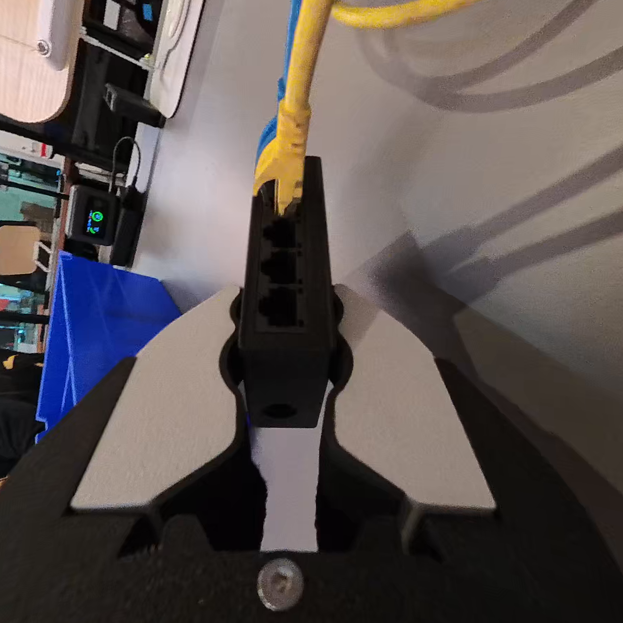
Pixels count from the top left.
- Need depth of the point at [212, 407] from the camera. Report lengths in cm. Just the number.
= 7.8
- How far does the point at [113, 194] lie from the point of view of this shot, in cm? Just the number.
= 53.0
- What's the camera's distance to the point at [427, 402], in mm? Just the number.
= 82
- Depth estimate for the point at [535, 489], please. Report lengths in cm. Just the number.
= 6.6
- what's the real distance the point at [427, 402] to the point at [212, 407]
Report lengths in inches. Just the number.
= 1.8
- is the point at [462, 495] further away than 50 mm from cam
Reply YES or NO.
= YES.
